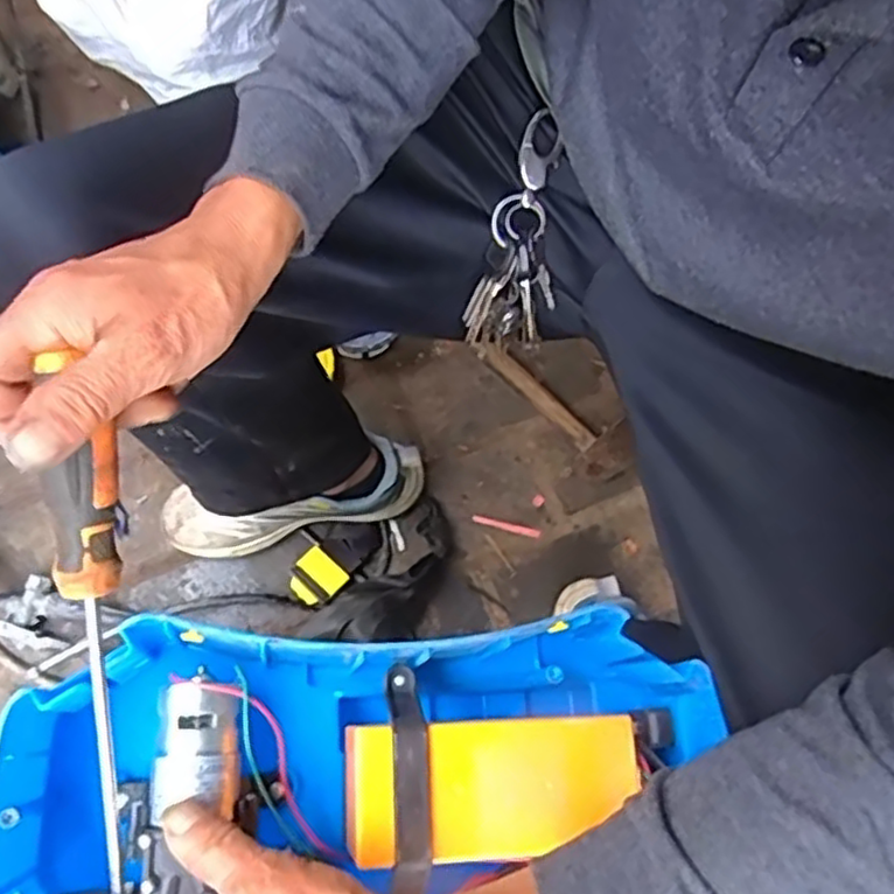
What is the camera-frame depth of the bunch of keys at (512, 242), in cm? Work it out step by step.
Edges: (547, 108), (479, 347)
Actual size across the view ≈ 16.5 cm
Size in pixels = sqrt((547 - 479)^2 + (347 - 108)^2) = 248 px
Focal length ≈ 760 px
Distance = focal length * actual size / size in pixels = 760 * 16.5 / 248 = 50.6 cm
